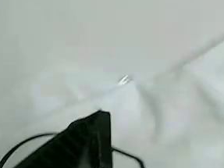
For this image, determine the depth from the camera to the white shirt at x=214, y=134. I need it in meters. 0.277 m.
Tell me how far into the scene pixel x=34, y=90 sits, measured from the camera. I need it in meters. 0.342 m.
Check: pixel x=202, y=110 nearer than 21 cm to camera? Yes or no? No.
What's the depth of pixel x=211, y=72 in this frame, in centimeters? 28.7 cm.
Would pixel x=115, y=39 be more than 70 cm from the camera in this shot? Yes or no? No.
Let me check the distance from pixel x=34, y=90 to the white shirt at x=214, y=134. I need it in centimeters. 17.0 cm.
